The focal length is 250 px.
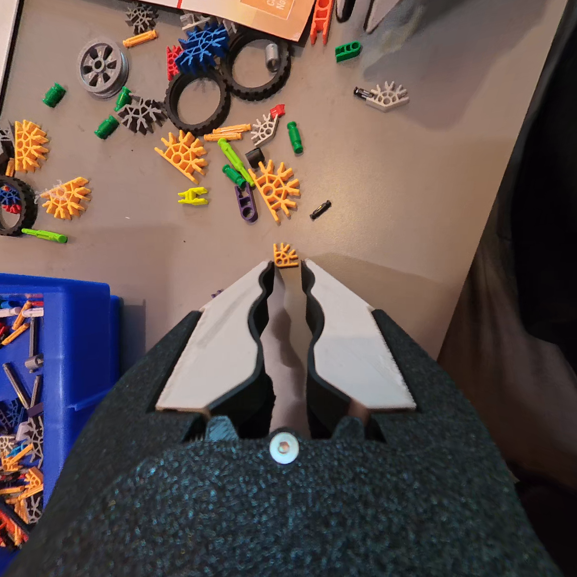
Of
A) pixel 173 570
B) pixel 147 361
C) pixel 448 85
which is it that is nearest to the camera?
pixel 173 570

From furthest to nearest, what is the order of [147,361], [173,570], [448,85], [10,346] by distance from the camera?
1. [10,346]
2. [448,85]
3. [147,361]
4. [173,570]

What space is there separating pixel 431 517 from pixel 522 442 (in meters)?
0.263

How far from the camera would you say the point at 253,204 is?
0.157 m

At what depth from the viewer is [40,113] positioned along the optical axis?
7.59 inches

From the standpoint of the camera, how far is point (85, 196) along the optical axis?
184mm

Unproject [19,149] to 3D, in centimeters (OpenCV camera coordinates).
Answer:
(-20.3, -10.5, 18.8)

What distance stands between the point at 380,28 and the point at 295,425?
242 mm

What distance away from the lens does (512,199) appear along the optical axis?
214mm

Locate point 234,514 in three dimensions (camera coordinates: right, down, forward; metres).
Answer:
(-0.009, 0.039, 0.042)

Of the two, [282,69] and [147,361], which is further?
[282,69]

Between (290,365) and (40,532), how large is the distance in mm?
119

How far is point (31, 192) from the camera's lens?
0.191 metres

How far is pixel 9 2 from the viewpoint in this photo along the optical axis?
0.196 m

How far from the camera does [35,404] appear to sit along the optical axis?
0.183 metres

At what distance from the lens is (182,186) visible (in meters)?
0.170

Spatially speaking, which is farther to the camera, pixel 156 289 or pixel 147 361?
pixel 156 289

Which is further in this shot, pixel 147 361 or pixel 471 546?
pixel 147 361

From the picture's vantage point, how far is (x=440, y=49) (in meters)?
0.140

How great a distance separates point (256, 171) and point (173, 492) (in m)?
0.161

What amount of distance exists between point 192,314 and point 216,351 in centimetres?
2.2

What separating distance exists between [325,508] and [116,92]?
260 millimetres

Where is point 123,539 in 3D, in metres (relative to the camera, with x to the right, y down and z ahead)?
(-0.027, 0.040, 0.040)
